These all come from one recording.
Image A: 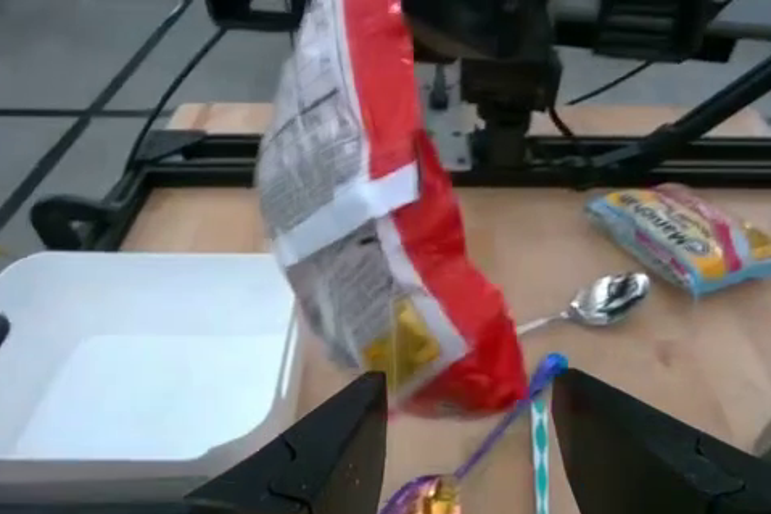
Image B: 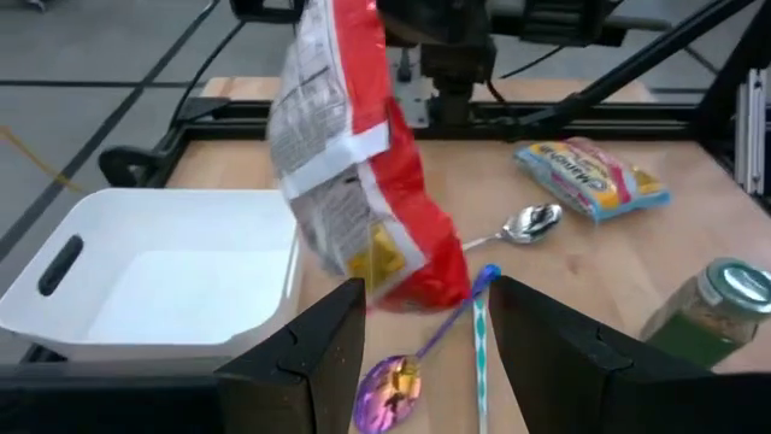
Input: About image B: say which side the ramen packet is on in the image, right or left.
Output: right
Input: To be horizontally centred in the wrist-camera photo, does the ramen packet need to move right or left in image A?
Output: left
